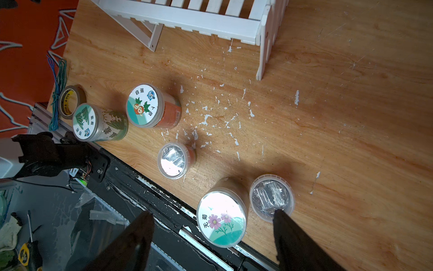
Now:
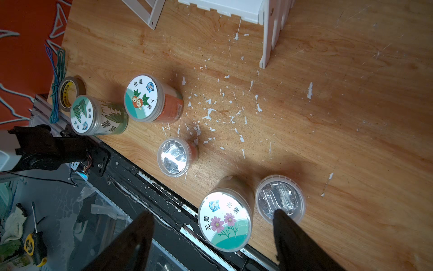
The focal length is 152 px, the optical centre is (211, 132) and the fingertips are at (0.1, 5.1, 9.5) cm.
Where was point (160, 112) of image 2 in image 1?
[160, 118]
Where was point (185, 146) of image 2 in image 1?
[184, 149]
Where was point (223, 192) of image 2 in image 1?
[220, 191]
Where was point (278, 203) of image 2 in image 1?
[270, 200]
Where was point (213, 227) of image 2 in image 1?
[211, 224]
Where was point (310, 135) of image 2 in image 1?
[298, 137]
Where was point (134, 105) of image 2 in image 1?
[136, 112]
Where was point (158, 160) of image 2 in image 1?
[158, 164]
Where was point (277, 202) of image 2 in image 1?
[269, 200]
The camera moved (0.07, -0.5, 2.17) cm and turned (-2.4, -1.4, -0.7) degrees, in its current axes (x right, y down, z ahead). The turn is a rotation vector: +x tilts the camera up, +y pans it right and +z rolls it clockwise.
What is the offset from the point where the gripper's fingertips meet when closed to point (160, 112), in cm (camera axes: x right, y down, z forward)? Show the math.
In image 1: (160, 118)
Lens distortion: small
With the camera's turn undone = (160, 118) rotated by (2.4, 1.4, 0.7) degrees = (164, 111)
Disparity in x = 164 - 160 = 4 px, too small to triangulate
Depth by eye: about 27.9 cm
Right of the camera: about -9.5 cm
Down from the camera: about -3.4 cm
From the fingertips = (right, down, depth) - fingertips = (-9.5, -3.4, 27.9) - (0.1, 5.1, 9.5) = (-9.6, -8.5, 18.4) cm
If I closed now, would that point be between the fingertips? no
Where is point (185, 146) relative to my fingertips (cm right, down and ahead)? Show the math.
In image 1: (184, 149)
Lens distortion: small
With the camera's turn undone = (184, 149) rotated by (2.4, 1.4, 0.7) degrees = (188, 142)
Disparity in y = 142 - 146 = -4 px, too small to triangulate
Depth by eye: about 27.5 cm
Right of the camera: about -4.8 cm
Down from the camera: about 2.4 cm
From the fingertips = (right, down, depth) - fingertips = (-4.8, 2.4, 27.5) - (0.1, 5.1, 9.5) = (-4.9, -2.7, 18.0) cm
If I closed now, would that point be between the fingertips? no
